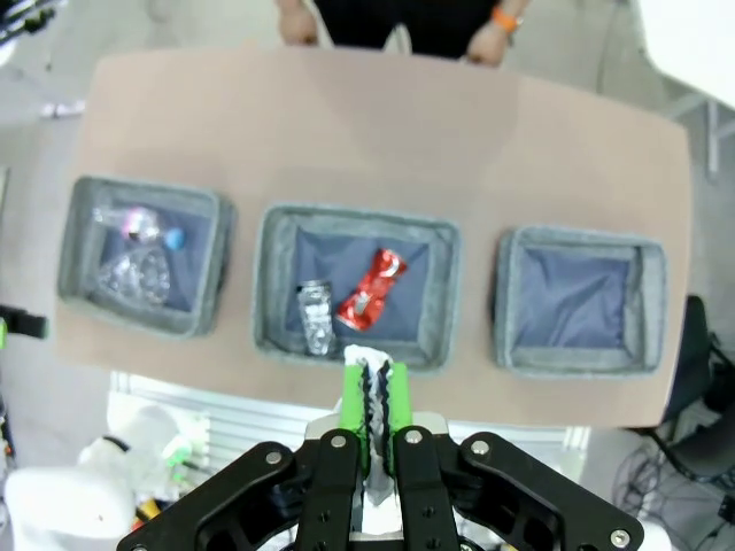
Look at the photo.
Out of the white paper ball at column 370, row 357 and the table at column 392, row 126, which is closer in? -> The white paper ball is closest.
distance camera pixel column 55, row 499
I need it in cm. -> Somewhere near 40.2 cm.
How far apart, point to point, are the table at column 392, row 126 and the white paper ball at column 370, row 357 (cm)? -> Around 57.3 cm.
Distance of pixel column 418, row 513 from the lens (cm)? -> That's 8.0 cm.
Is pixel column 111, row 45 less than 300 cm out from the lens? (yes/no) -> Yes.
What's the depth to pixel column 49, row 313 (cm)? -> That's 156.2 cm.
